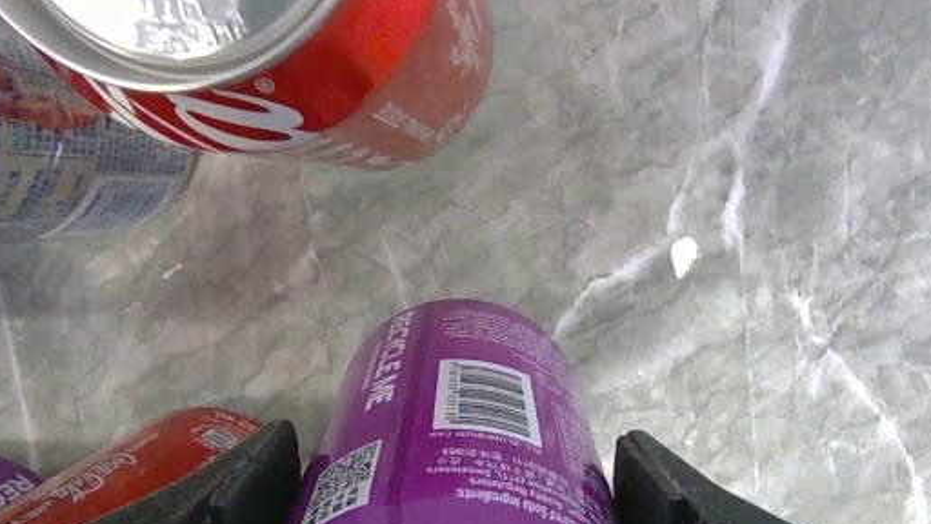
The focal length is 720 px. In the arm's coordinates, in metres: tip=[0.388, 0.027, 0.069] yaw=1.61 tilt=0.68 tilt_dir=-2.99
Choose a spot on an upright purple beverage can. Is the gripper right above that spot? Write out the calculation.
Upright purple beverage can: at (442, 488)
Spot straight below the gripper: (477, 435)
Gap right in the picture ≈ 0.000 m
Gap up in the picture ≈ 0.009 m, after correcting for the viewing angle (in raw pixels, the point is below the landing spot)
Picture right, in the arm's axes = (cos(yaw), sin(yaw)) = (cos(1.61), sin(1.61)) = (-0.039, 0.999)
Picture up, in the arm's axes = (-sin(yaw), cos(yaw)) = (-0.999, -0.039)
Move = gap right × picture right + gap up × picture up = 0.000 × (-0.039, 0.999) + 0.009 × (-0.999, -0.039) = (-0.009, 0.000) m
New position = tip + move = (0.388, 0.027) + (-0.009, 0.000) = (0.379, 0.027) m
Length of the move = √((-0.009)² + 0.000²) = 0.009 m
Lined up (within 0.02 m)? 0.009 < 0.02, so yes
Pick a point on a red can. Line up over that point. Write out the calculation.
Red can: at (260, 15)
Spot straight below the gripper: (477, 435)
Gap right in the picture ≈ -0.020 m
Gap up in the picture ≈ 0.069 m
Picture right, in the arm's axes = (cos(yaw), sin(yaw)) = (cos(1.61), sin(1.61)) = (-0.039, 0.999)
Picture up, in the arm's axes = (-sin(yaw), cos(yaw)) = (-0.999, -0.039)
Move = gap right × picture right + gap up × picture up = -0.020 × (-0.039, 0.999) + 0.069 × (-0.999, -0.039) = (-0.068, -0.023) m
New position = tip + move = (0.388, 0.027) + (-0.068, -0.023) = (0.320, 0.004) m
Length of the move = √((-0.068)² + (-0.023)²) = 0.072 m
Lined up before moving (within 0.02 m)? 0.072 ≥ 0.02, so no
